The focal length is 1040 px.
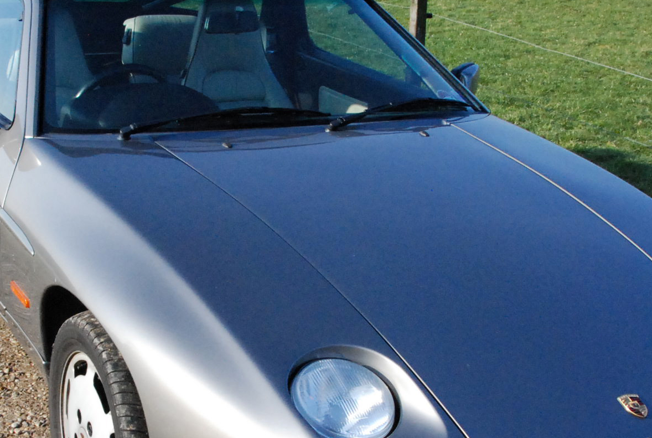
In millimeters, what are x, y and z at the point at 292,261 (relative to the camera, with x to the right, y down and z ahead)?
(-87, 109, 2620)

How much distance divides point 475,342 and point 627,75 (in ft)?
19.7

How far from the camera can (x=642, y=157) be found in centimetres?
716

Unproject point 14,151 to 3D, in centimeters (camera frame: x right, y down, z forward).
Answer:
(-100, -21, 327)

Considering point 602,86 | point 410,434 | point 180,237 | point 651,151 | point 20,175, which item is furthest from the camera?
point 602,86

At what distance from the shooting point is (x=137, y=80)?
3.48 m

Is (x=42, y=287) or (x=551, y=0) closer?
(x=42, y=287)

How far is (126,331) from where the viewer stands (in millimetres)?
2460

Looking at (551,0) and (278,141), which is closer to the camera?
(278,141)

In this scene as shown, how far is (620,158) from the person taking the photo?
7.10 meters

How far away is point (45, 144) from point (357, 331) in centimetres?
133

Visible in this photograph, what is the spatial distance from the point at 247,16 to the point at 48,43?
0.76m

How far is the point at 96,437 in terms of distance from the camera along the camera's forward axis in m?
2.66

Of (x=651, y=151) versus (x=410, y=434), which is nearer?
(x=410, y=434)

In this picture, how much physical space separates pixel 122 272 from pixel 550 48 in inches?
376

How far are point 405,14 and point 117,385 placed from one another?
10.9 meters

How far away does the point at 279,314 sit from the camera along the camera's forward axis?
2.42 m

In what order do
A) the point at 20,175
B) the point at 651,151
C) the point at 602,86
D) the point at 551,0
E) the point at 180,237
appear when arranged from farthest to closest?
the point at 551,0
the point at 602,86
the point at 651,151
the point at 20,175
the point at 180,237

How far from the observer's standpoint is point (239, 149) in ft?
10.7

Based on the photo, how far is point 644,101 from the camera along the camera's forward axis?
8972 mm

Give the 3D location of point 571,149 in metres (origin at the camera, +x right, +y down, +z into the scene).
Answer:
(1.62, -0.45, 7.23)

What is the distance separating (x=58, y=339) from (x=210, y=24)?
4.70 ft

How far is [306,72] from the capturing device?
12.7ft
